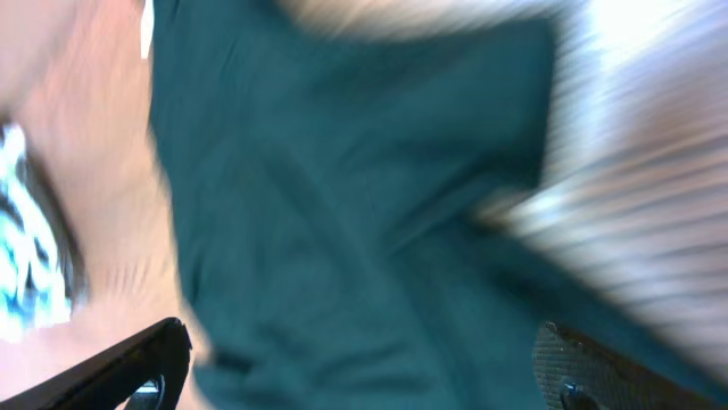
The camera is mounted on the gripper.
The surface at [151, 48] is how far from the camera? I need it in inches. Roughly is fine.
Estimated at 12 inches.
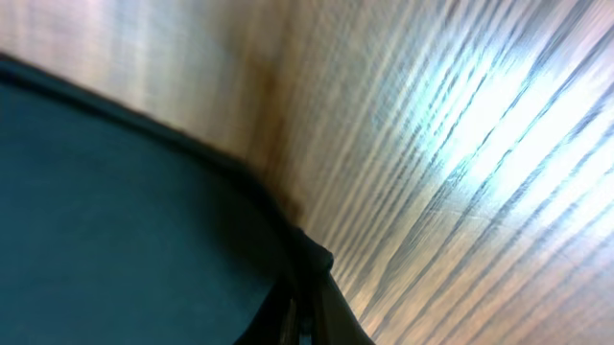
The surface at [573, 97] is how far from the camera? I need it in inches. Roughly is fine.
Estimated at 3 inches.
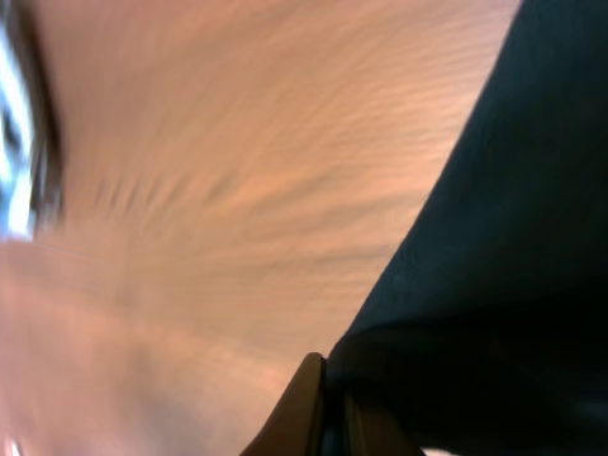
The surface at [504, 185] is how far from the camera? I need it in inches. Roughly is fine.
Estimated at 6 inches.
